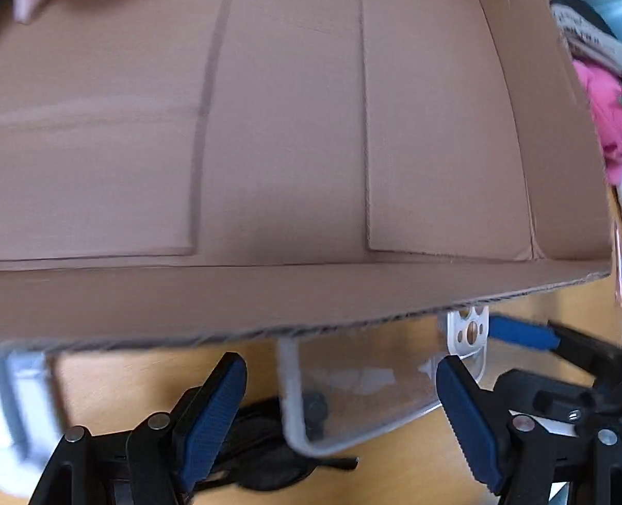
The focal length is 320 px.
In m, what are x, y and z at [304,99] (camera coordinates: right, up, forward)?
(-0.005, 0.082, 0.156)

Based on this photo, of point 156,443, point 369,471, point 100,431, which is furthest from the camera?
point 369,471

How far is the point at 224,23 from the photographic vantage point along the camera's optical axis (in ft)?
0.459

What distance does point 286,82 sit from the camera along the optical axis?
0.501 ft

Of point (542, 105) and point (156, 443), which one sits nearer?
point (156, 443)

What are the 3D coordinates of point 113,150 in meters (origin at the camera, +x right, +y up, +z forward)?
(-0.090, 0.047, 0.119)

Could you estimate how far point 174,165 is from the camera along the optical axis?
0.130 meters

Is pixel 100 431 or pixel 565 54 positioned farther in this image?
pixel 565 54

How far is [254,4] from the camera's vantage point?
14.7 centimetres

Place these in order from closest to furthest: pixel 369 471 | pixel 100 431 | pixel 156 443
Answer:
pixel 156 443
pixel 100 431
pixel 369 471

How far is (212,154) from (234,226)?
36 millimetres

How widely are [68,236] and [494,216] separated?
264 mm

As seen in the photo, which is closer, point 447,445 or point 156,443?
point 156,443

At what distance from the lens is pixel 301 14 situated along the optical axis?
158 mm

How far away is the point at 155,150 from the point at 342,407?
15.5 cm

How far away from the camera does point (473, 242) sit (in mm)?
196

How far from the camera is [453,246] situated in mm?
188

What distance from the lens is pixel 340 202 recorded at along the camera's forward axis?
0.160m

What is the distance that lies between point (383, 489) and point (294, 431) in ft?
0.346

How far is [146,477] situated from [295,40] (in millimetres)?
208

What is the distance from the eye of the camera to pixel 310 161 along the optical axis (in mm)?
155

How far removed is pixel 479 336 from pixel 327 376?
0.104m

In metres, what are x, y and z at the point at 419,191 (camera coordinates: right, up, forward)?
(0.065, 0.037, 0.181)
